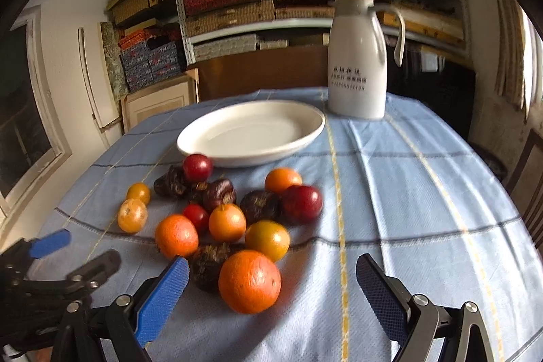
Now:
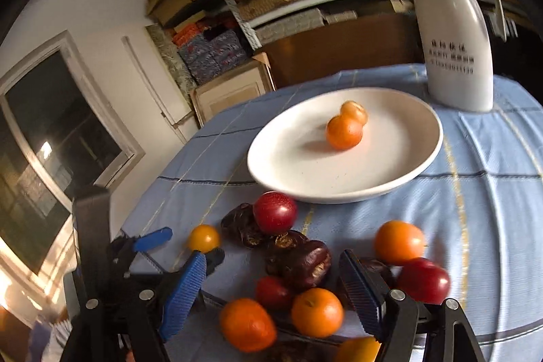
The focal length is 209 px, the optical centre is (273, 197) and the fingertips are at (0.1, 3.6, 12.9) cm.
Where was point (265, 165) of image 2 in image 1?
[191, 142]
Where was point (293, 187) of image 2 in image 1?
[210, 153]
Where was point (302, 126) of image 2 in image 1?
[221, 123]
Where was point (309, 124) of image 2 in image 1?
[227, 122]
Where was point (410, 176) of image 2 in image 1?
[295, 145]
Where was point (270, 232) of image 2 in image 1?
[192, 179]
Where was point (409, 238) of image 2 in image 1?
[290, 176]
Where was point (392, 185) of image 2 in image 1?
[281, 148]
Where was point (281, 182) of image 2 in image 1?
[202, 151]
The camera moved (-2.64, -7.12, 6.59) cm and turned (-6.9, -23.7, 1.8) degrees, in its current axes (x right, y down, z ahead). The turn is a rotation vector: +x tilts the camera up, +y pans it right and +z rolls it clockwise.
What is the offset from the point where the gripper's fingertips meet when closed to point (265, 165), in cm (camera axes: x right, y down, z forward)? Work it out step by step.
In image 1: (191, 142)
Lens distortion: too large to triangulate
Estimated depth ≈ 27.5 cm
Right of the camera = (x − centre x) × depth / focal length = (265 − 273) × 27.5 / 209 = -1.1 cm
Down from the camera = (y − centre y) × depth / focal length = (165 − 197) × 27.5 / 209 = -4.2 cm
Offset = (right, down, depth) − fingertips = (-1.1, -4.2, 27.5) − (0.1, 3.6, 12.9) = (-1.2, -7.8, 14.6) cm
Is that point where the fingertips would close? no
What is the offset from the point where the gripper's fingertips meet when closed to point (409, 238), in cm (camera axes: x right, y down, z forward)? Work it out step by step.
In image 1: (290, 176)
Lens distortion: too large to triangulate
Estimated depth ≈ 11.9 cm
Right of the camera ≈ 9.3 cm
Down from the camera ≈ 2.8 cm
Offset = (right, down, depth) − fingertips = (9.3, 2.8, 11.9) − (0.1, 3.6, 12.9) = (9.2, -0.8, -1.0) cm
Is that point where the fingertips would close? no
